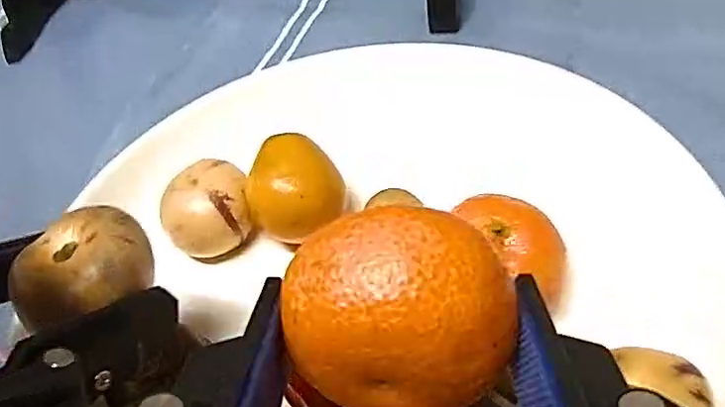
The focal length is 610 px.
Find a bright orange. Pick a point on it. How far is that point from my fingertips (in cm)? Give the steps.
Where the fingertips would meet: pixel (408, 306), depth ≈ 12.9 cm
Bright orange: pixel (400, 312), depth ≈ 9.2 cm
Forward = object depth − fingertip depth = 9.2 − 12.9 = -3.7 cm
Right of the fingertips ≈ -0.2 cm
Down from the fingertips ≈ -0.9 cm
Straight-line distance = √(forward² + right² + down²) = √((-3.7)² + (-0.2)² + (-0.9)²) = 3.8 cm
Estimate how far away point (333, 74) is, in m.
0.27
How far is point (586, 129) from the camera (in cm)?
23.2
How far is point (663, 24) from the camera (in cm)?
30.2
